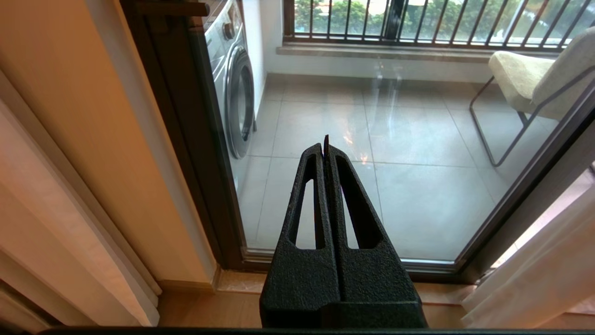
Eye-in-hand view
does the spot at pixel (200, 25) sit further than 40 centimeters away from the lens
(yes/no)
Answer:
yes
